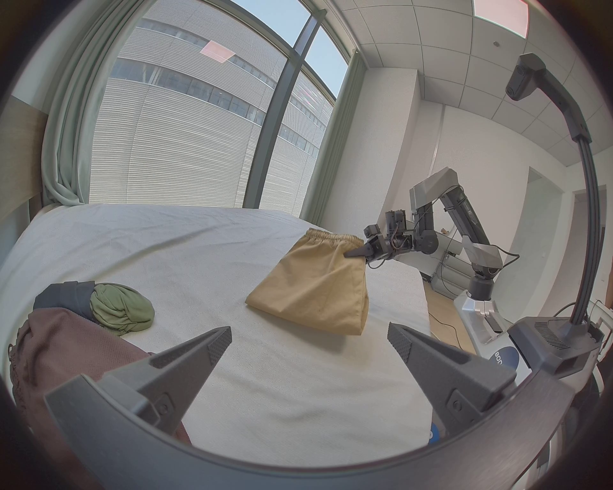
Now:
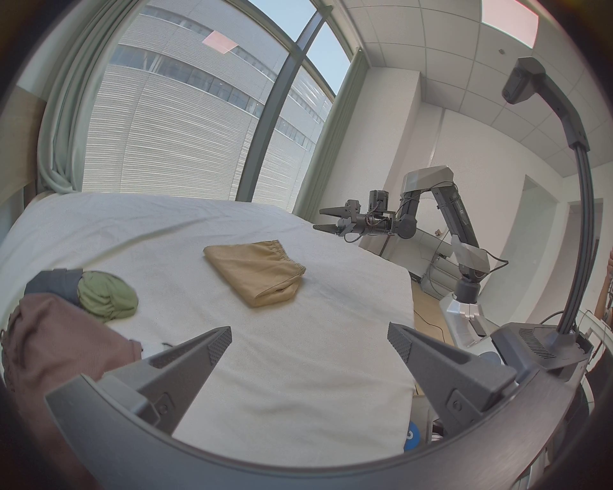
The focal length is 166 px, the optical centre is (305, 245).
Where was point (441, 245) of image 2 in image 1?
[450, 244]
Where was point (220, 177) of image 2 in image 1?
[226, 185]
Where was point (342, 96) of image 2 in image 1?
[342, 99]
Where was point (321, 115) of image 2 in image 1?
[321, 119]
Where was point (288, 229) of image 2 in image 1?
[297, 234]
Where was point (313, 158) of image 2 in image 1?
[317, 162]
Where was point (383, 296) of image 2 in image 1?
[397, 297]
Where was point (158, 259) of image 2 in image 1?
[171, 270]
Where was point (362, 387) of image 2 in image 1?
[385, 389]
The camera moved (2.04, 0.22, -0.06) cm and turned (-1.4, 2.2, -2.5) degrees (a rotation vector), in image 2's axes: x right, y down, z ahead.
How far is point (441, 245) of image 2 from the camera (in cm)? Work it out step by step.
Match in image 1: (450, 244)
Lens distortion: too large to triangulate
Estimated depth ≈ 194.6 cm
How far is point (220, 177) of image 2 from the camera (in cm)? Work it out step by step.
Match in image 1: (226, 185)
Lens distortion: too large to triangulate
Estimated depth ≈ 128.9 cm
